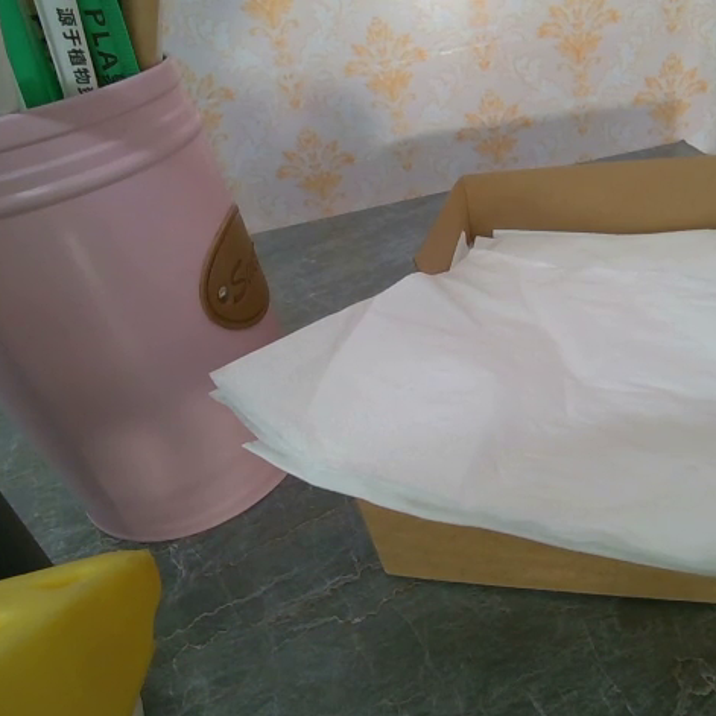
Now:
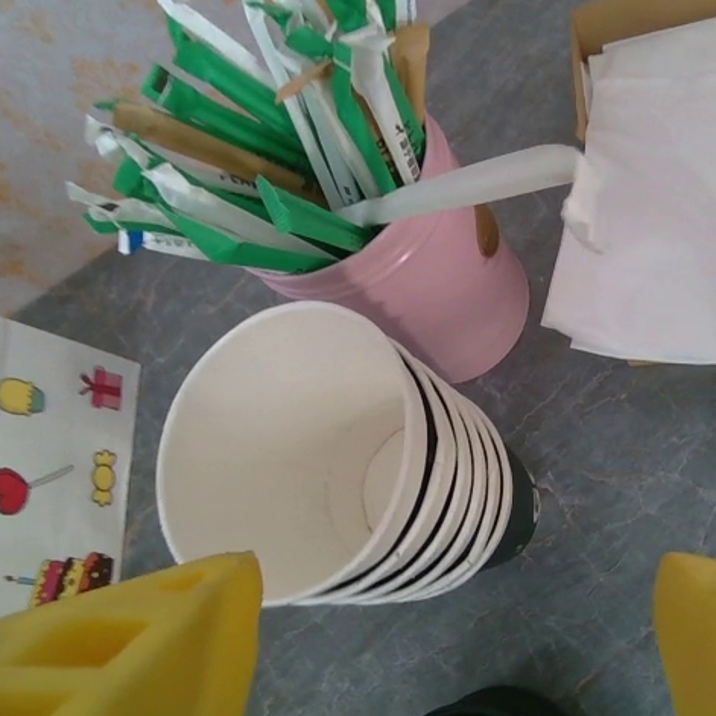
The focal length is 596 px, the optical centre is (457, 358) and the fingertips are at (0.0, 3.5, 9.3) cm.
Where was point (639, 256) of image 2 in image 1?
[418, 370]
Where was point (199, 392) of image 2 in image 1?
out of view
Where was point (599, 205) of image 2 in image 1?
[403, 316]
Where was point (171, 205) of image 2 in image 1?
out of view
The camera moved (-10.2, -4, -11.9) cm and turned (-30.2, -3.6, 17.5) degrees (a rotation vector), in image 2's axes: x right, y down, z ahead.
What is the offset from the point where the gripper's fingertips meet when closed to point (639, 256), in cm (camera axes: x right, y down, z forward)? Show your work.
Match in image 1: (418, 370)
Lens distortion: small
Without the rotation = (418, 370) rotated by (30.2, 3.6, -17.5) degrees = (406, 41)
Shift in x = 406 − 639 = -233 px
Pixels from centre = 406 − 457 = -51 px
Depth = (focal length × move right − pixels from centre × move ahead) / shift = (596 × (-10.2) − (-51) × (-11.9)) / (-233) = (-6079.2 − 606.9) / (-233) = -6686.1 / (-233) = 28.7 cm
Right of the camera = (x − centre x) × depth / focal length = (639 − 457) × 28.7 / 596 = 8.8 cm
Down from the camera = (y − centre y) × depth / focal length = (256 − 358) × 28.7 / 596 = -4.9 cm
Offset = (right, down, depth) − fingertips = (8.8, -4.9, 28.7) − (0.0, 3.5, 9.3) = (8.8, -8.4, 19.4) cm
Between the fingers? no
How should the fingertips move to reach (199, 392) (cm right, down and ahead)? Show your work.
Match in image 1: out of view, so can't triangulate
Estimated depth ≈ 19.3 cm
Right of the camera = (x − centre x) × depth / focal length = (199 − 457) × 19.3 / 596 = -8.4 cm
Down from the camera = (y − centre y) × depth / focal length = (392 − 358) × 19.3 / 596 = 1.1 cm
Offset = (right, down, depth) − fingertips = (-8.4, 1.1, 19.3) − (0.0, 3.5, 9.3) = (-8.4, -2.4, 10.0) cm
Between the fingers? no
